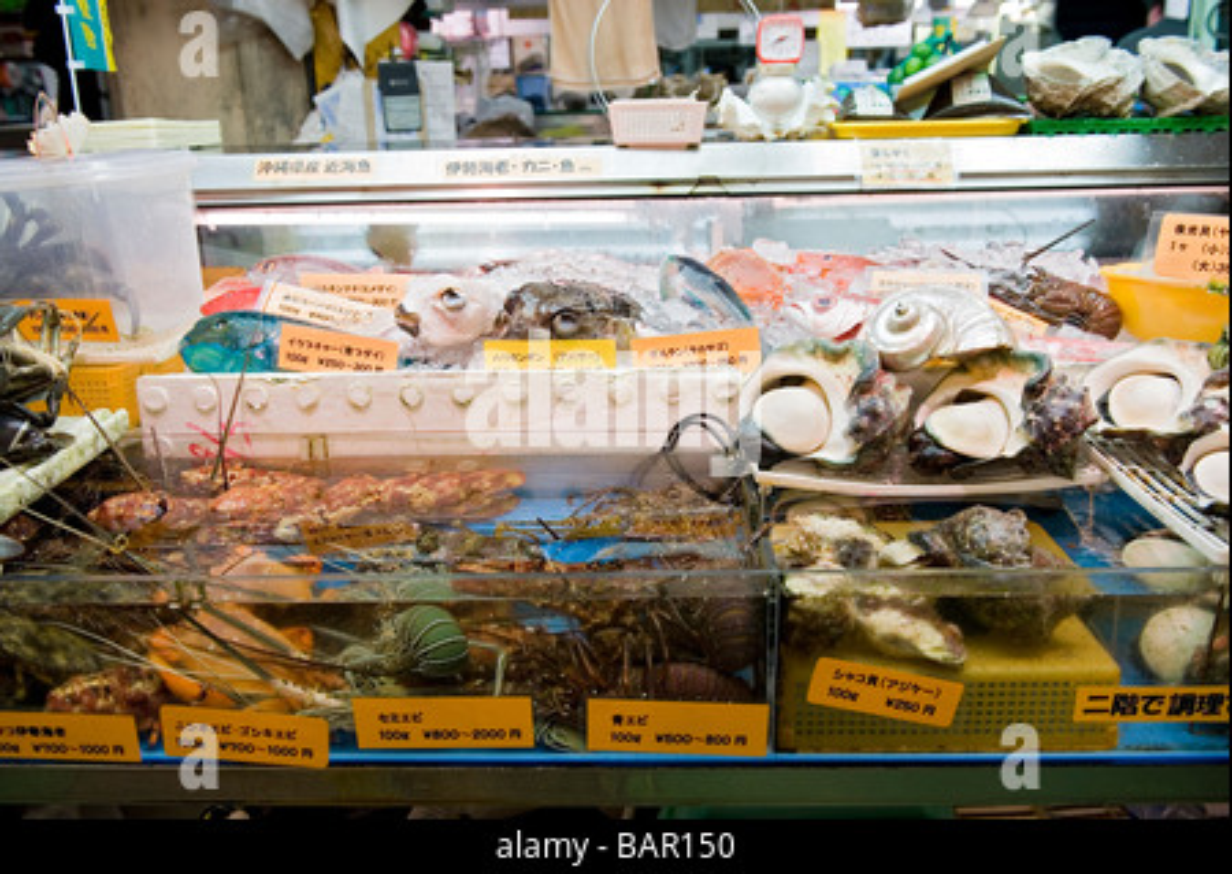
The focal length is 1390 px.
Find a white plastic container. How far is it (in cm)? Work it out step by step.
Location: (658, 121)
Edge pixels: (611, 124), (704, 121)
Span in pixels = √((704 - 611)² + (124 - 121)²) = 93 px
Physical span ≈ 12.0 cm
Distance from the camera = focal length × physical span / span in pixels = 1390 × 12.0 / 93 = 179.4 cm
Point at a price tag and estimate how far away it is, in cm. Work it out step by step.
Location: (677, 727)
Edge pixels: (587, 724), (767, 730)
Span in pixels = √((767 - 587)² + (730 - 724)²) = 180 px
Physical span ≈ 16.5 cm
Distance from the camera = focal length × physical span / span in pixels = 1390 × 16.5 / 180 = 127.4 cm
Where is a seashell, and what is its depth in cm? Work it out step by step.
Location: (828, 401)
Edge pixels: (746, 393), (907, 412)
Span in pixels = √((907 - 746)² + (412 - 393)²) = 162 px
Physical span ≈ 16.4 cm
Distance from the camera = focal length × physical span / span in pixels = 1390 × 16.4 / 162 = 140.7 cm
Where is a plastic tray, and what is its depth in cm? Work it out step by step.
Location: (926, 127)
Edge pixels: (833, 130), (1025, 121)
Span in pixels = √((1025 - 833)² + (130 - 121)²) = 192 px
Physical span ≈ 25.4 cm
Distance from the camera = focal length × physical span / span in pixels = 1390 × 25.4 / 192 = 183.9 cm
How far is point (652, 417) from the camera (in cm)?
150.0
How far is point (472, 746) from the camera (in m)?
1.281
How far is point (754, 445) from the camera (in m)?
1.437
